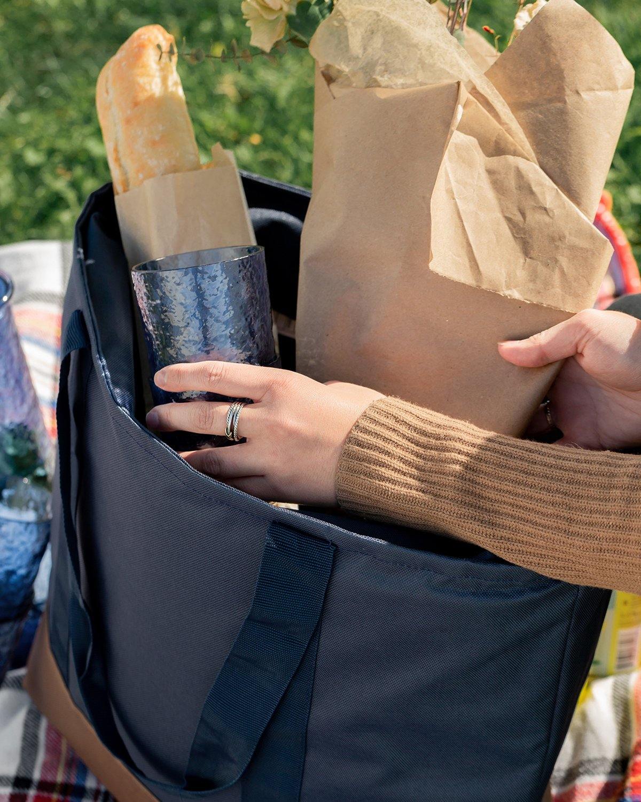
Straight-line distance, the brown paper wrapping around baguette near (186,213) to the crusty bread loaf near (144,112): 7.3 centimeters.
In this image, the depth of the crusty bread loaf is roughly 77.9 centimeters.
The depth of the brown paper wrapping around baguette near (186,213) is 77.5 centimeters.
Looking through the camera, the surface at (488,350) is about 72.5 centimeters away.
The distance from the camera to the surface at (118,592) is 75.5 centimeters.
Taking depth into account, the surface at (579,397) and the surface at (619,418) are 3.3 centimeters apart.
distance from the surface at (118,592) to the surface at (488,350) is roughly 28.0 centimeters
